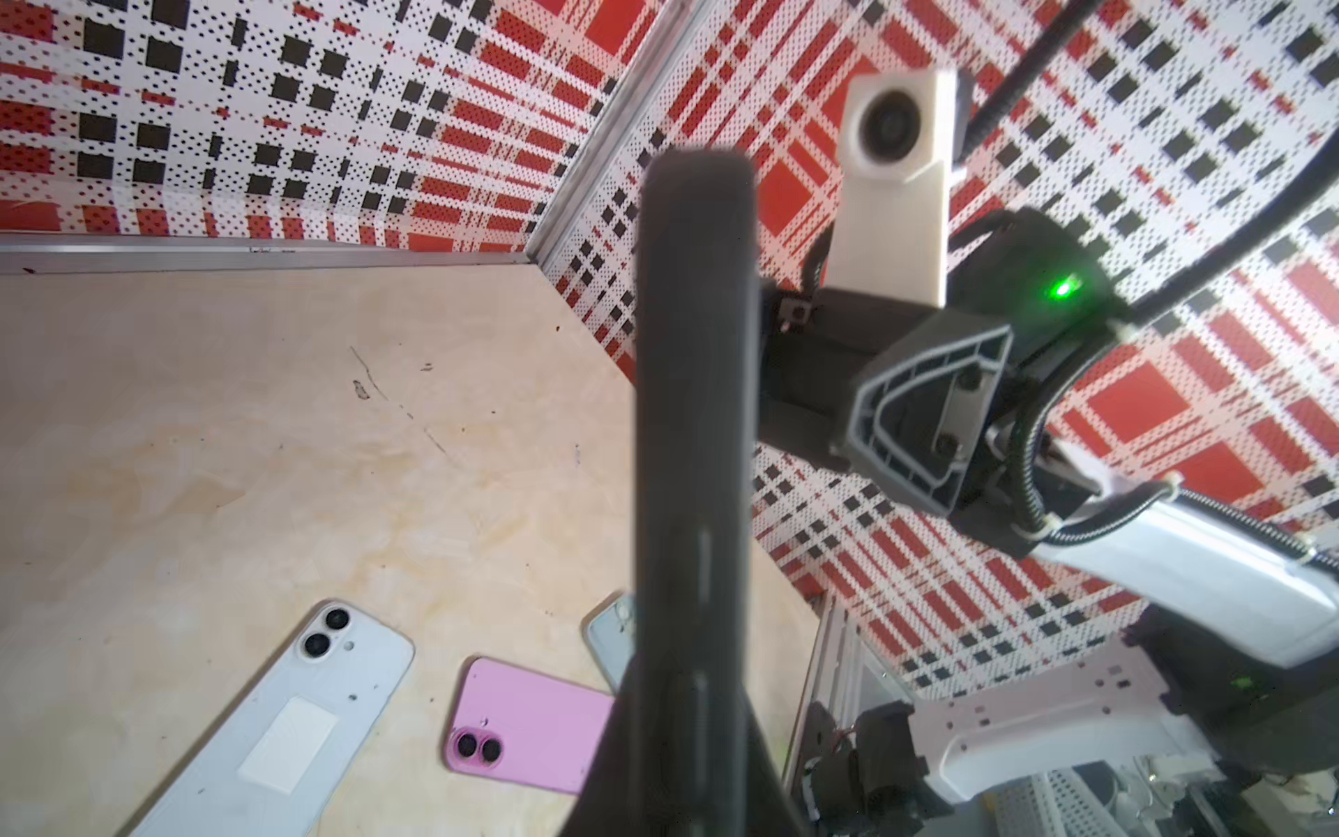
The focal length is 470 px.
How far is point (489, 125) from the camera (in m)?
0.586
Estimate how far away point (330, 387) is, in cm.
42.7
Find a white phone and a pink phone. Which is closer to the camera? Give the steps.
White phone: at (258, 782), depth: about 26.1 cm
Pink phone: at (527, 722), depth: about 37.2 cm
Comparison: 26.1 < 37.2
Closer: white phone
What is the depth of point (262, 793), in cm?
26.0
